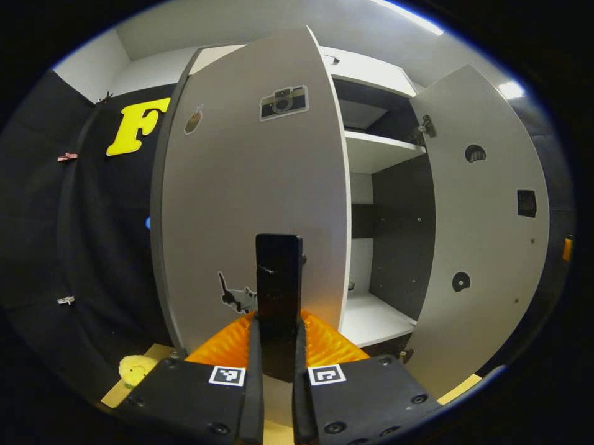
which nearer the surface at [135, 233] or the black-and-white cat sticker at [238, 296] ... the black-and-white cat sticker at [238, 296]
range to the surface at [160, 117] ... 56 centimetres
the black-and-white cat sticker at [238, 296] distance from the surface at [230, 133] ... 21 centimetres
